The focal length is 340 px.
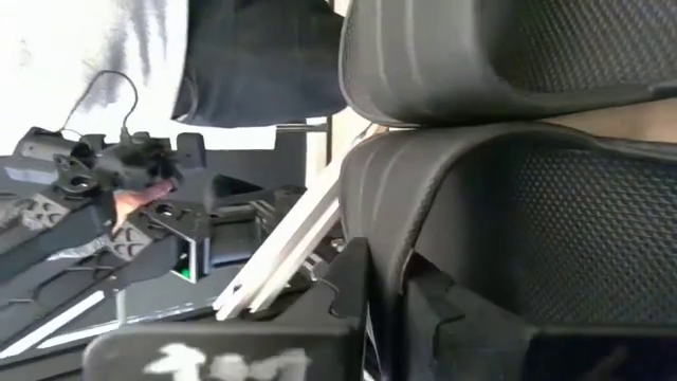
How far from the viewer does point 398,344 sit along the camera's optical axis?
8.3cm

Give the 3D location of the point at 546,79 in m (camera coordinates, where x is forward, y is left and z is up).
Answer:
(0.100, -0.061, 0.033)

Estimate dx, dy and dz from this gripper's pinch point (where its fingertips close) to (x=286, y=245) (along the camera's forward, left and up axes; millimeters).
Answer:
(89, 41, -12)

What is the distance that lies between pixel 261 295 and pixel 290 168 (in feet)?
5.978

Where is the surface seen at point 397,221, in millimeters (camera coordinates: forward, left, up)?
(88, -15, -7)

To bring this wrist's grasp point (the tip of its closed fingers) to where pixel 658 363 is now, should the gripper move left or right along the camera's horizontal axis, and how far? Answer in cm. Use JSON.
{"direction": "right", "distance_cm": 2.3}

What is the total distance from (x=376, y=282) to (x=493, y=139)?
49mm

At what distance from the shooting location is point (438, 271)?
0.078 metres

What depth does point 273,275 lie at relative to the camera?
200 millimetres

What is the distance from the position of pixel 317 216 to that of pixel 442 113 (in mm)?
110

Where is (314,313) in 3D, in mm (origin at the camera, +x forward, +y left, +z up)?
(59, 4, -21)

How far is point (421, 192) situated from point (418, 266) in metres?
0.018

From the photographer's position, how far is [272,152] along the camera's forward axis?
193.6 centimetres

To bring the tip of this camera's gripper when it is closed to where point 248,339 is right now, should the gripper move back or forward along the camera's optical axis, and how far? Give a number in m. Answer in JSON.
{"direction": "back", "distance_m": 0.075}

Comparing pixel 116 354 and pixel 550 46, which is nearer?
pixel 116 354

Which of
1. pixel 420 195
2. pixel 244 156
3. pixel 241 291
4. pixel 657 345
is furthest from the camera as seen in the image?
pixel 244 156

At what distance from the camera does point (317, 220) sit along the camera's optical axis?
0.203 m

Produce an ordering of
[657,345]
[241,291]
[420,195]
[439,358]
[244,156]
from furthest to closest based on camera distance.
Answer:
1. [244,156]
2. [241,291]
3. [420,195]
4. [439,358]
5. [657,345]

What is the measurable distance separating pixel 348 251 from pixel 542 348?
59mm

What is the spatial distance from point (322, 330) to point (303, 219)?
0.165 metres

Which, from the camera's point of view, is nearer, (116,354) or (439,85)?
(116,354)

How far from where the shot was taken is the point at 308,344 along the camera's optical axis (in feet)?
0.113

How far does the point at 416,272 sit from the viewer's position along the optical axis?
0.256ft

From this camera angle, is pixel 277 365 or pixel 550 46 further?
pixel 550 46

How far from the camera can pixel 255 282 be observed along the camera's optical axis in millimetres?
198

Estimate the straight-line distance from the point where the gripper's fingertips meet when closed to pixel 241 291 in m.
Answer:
0.117

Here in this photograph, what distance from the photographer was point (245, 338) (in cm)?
3.4
